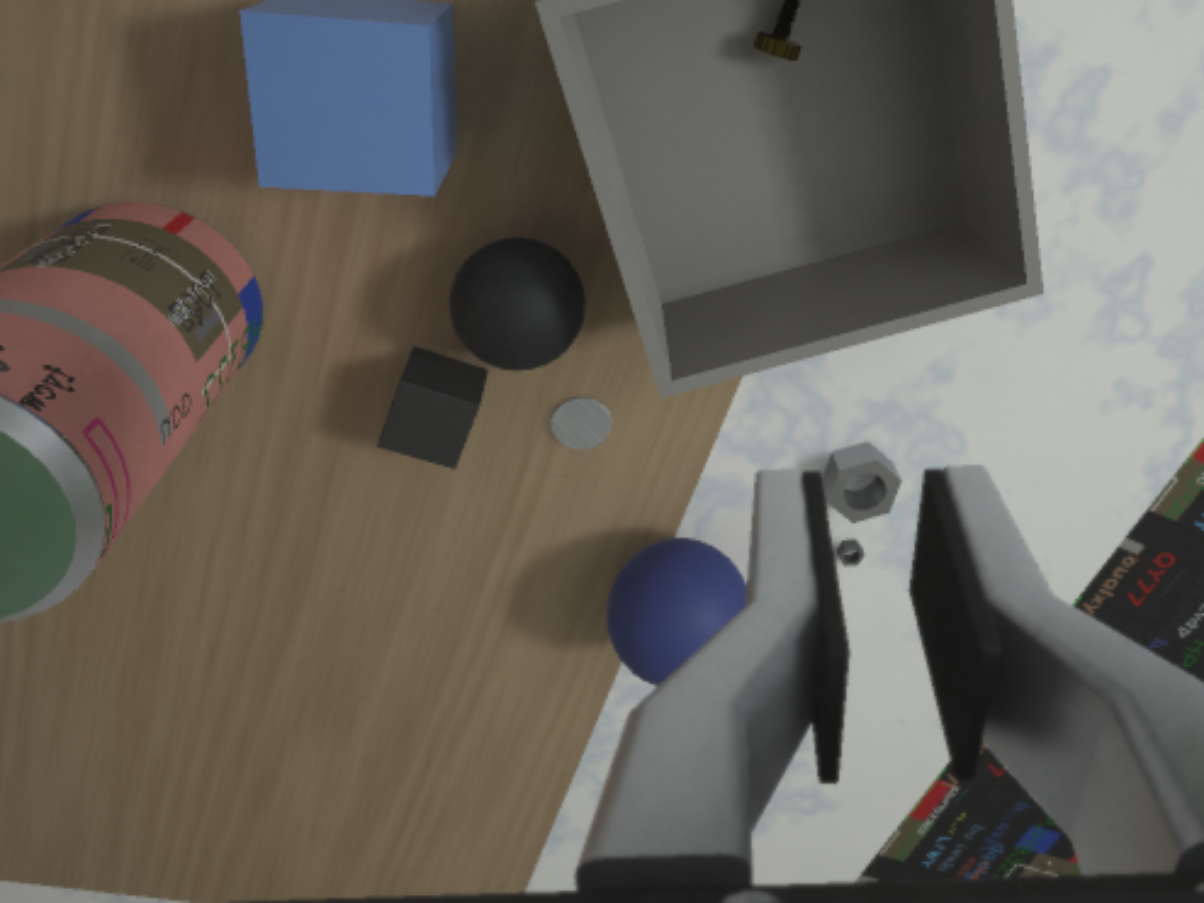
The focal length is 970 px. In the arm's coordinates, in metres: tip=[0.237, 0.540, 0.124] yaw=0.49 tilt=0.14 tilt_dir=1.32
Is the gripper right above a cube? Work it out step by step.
Cube: at (351, 91)
Spot straight below the gripper: (705, 127)
Offset right in the image ~ -0.096 m
Offset up in the image ~ 0.023 m
Image right, in the arm's axes = (cos(yaw), sin(yaw)) = (cos(0.49), sin(0.49)) = (0.882, 0.471)
Image up, in the arm's axes = (-sin(yaw), cos(yaw)) = (-0.471, 0.882)
Move = offset right * image right + offset up * image up = -0.096 * (0.882, 0.471) + 0.023 * (-0.471, 0.882) = (-0.096, -0.025) m
New position = tip + move = (0.237, 0.540) + (-0.096, -0.025) = (0.141, 0.515) m
Length of the move = sqrt((-0.096)**2 + (-0.025)**2) = 0.099 m
Lined up (within 0.02 m)? 0.099 >= 0.02, so no
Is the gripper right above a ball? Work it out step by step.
Ball: at (516, 303)
Spot straight below the gripper: (705, 127)
Offset right in the image ~ -0.061 m
Offset up in the image ~ -0.042 m
Image right, in the arm's axes = (cos(yaw), sin(yaw)) = (cos(0.49), sin(0.49)) = (0.882, 0.471)
Image up, in the arm's axes = (-sin(yaw), cos(yaw)) = (-0.471, 0.882)
Move = offset right * image right + offset up * image up = -0.061 * (0.882, 0.471) + (-0.042) * (-0.471, 0.882) = (-0.034, -0.066) m
New position = tip + move = (0.237, 0.540) + (-0.034, -0.066) = (0.203, 0.474) m
Length of the move = sqrt((-0.034)**2 + (-0.066)**2) = 0.074 m
Lined up (within 0.02 m)? 0.074 >= 0.02, so no
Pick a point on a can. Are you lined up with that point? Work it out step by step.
Can: at (44, 412)
Spot straight below the gripper: (705, 127)
Offset right in the image ~ -0.153 m
Offset up in the image ~ -0.030 m
Image right, in the arm's axes = (cos(yaw), sin(yaw)) = (cos(0.49), sin(0.49)) = (0.882, 0.471)
Image up, in the arm's axes = (-sin(yaw), cos(yaw)) = (-0.471, 0.882)
Move = offset right * image right + offset up * image up = -0.153 * (0.882, 0.471) + (-0.030) * (-0.471, 0.882) = (-0.121, -0.099) m
New position = tip + move = (0.237, 0.540) + (-0.121, -0.099) = (0.116, 0.441) m
Length of the move = sqrt((-0.121)**2 + (-0.099)**2) = 0.156 m
Lined up (within 0.02 m)? 0.156 >= 0.02, so no
